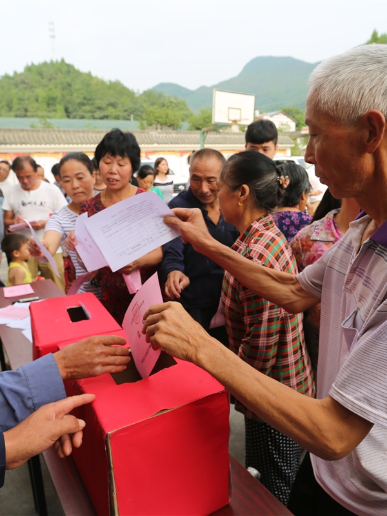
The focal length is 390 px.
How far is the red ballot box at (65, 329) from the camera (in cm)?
125.5
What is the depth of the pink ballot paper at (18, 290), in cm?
300.8
